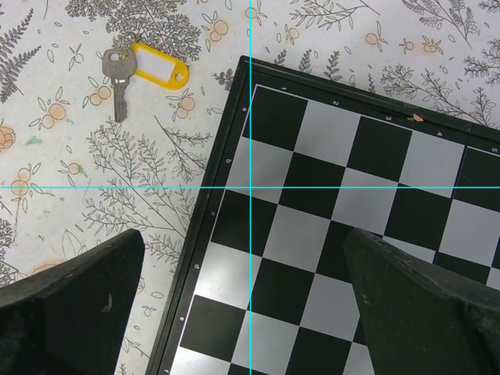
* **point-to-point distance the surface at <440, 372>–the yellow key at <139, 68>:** 248 millimeters
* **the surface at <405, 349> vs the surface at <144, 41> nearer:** The surface at <405, 349>
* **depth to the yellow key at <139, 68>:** 255 millimeters
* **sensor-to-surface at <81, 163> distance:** 255 millimeters
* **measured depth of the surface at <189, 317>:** 230 millimeters
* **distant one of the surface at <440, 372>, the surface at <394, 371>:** The surface at <394, 371>
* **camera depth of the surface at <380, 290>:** 112 millimeters
